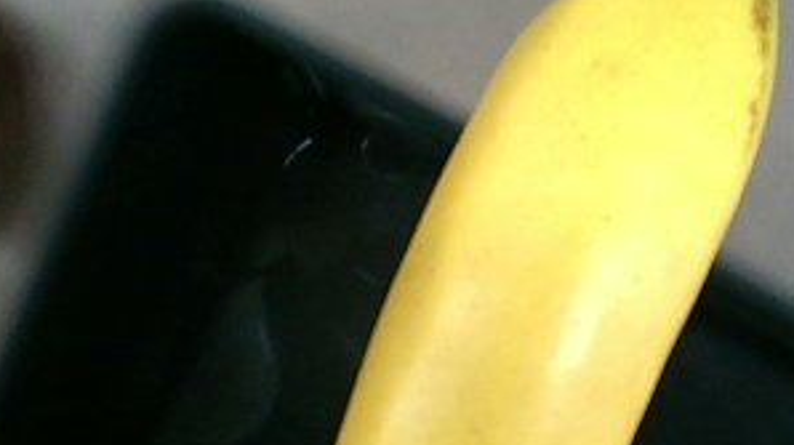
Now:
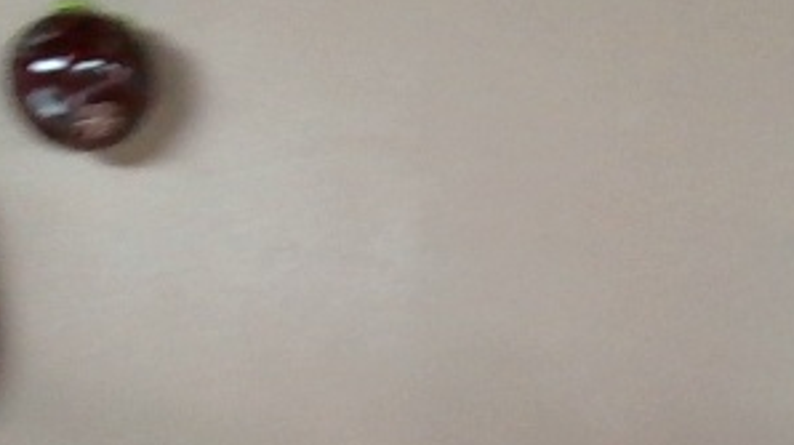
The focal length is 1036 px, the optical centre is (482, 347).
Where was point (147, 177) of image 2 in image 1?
out of view
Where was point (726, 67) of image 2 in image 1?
out of view
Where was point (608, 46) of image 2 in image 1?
out of view
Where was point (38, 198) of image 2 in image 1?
out of view
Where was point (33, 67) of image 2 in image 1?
out of view
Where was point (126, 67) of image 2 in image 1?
out of view
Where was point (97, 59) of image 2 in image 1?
out of view
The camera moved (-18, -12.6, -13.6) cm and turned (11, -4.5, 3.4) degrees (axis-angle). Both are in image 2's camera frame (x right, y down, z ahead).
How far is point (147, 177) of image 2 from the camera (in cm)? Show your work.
In image 1: out of view, so can't triangulate
Depth ≈ 47.1 cm
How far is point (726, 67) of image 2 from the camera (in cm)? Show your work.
In image 1: out of view, so can't triangulate
Depth ≈ 44.4 cm
